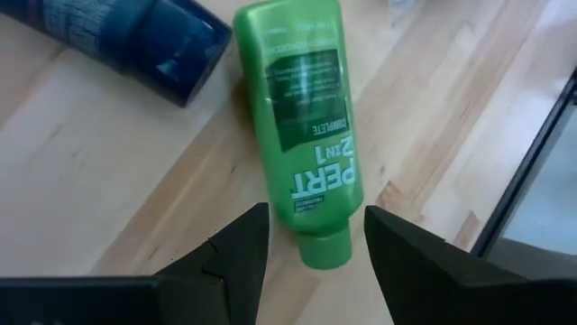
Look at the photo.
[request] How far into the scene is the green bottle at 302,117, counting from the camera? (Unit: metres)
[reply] 0.10
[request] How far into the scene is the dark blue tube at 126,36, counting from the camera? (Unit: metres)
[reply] 0.07
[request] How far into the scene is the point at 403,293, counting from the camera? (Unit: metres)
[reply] 0.08
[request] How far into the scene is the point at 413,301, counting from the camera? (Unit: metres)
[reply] 0.07
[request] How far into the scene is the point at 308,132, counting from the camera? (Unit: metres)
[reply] 0.10
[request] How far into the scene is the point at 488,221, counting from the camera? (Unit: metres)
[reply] 0.20
